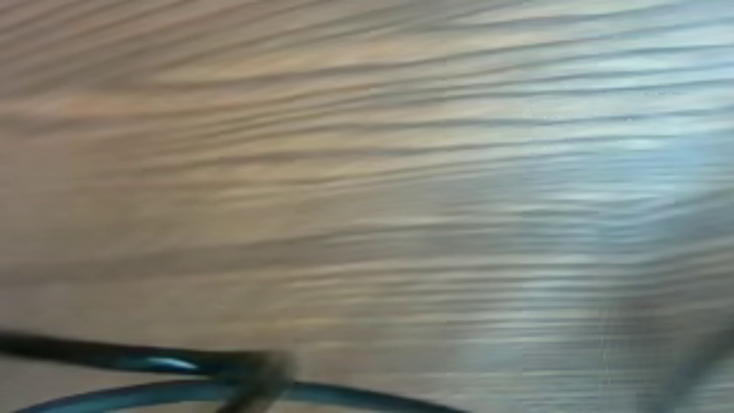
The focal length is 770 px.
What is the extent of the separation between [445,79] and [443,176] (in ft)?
0.12

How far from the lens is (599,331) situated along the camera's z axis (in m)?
0.27

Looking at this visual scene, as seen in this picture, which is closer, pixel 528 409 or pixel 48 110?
pixel 528 409

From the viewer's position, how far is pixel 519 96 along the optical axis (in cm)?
27.7

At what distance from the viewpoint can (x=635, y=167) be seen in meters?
0.26

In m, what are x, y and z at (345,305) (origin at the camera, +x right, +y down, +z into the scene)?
(-0.007, 0.039, 0.308)

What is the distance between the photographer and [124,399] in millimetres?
354

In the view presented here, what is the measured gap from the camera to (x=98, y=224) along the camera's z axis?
0.35m

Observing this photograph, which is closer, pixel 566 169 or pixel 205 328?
pixel 566 169

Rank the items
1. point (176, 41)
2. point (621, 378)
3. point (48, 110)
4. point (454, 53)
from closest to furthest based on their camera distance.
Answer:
point (621, 378) → point (454, 53) → point (176, 41) → point (48, 110)

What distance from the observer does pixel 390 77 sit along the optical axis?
297 mm

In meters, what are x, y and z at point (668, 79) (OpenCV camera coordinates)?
(0.103, -0.044, 0.255)

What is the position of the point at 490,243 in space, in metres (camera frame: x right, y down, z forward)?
(0.046, 0.014, 0.283)

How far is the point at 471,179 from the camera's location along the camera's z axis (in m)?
0.28

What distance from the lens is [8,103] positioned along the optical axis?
0.37 meters

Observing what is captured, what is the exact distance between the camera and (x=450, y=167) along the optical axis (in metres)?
0.29

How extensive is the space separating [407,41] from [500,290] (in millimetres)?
99

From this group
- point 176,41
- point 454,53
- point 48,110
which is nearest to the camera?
point 454,53

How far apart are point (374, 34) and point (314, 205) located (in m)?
0.07

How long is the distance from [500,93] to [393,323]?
9.7 centimetres

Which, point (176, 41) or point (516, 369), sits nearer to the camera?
point (516, 369)

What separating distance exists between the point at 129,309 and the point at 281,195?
89 millimetres

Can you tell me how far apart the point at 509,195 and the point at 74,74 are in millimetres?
194
